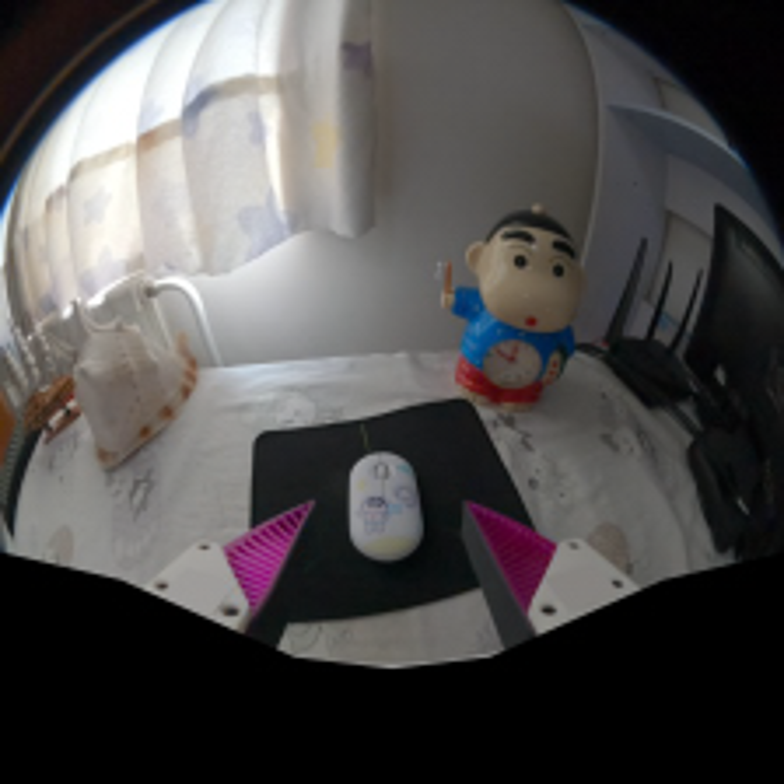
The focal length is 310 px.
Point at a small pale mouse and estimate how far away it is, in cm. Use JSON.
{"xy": [386, 516], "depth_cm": 22.9}
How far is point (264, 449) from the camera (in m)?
0.30
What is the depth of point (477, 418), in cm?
33.4
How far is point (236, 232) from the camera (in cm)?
35.7
